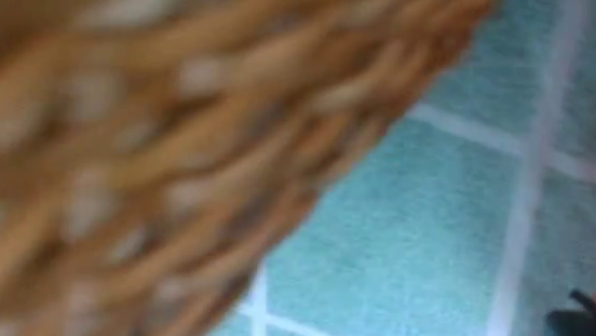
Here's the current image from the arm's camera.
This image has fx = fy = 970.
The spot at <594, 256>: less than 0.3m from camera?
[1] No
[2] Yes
2
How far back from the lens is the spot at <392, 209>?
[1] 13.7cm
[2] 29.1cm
1
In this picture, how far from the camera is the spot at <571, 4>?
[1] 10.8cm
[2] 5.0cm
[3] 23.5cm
1
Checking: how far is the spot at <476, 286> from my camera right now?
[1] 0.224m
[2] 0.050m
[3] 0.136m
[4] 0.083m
3
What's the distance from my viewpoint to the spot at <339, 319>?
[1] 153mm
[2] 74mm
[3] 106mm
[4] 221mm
1
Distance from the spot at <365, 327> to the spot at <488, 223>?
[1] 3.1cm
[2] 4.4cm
1
